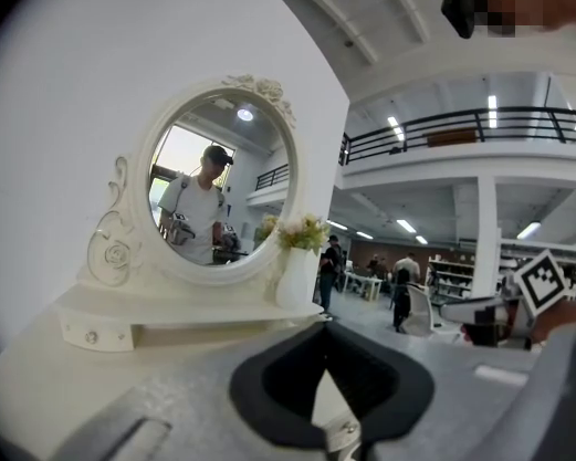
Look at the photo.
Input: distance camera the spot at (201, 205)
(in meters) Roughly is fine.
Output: around 0.54 m
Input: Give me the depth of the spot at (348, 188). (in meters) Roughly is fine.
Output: around 3.33 m
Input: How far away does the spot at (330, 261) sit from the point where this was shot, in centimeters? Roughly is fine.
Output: around 399 cm
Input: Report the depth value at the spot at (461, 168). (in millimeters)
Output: around 1568 mm
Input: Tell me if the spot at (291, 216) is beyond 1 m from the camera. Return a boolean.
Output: false
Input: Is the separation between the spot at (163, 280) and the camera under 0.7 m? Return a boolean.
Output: true
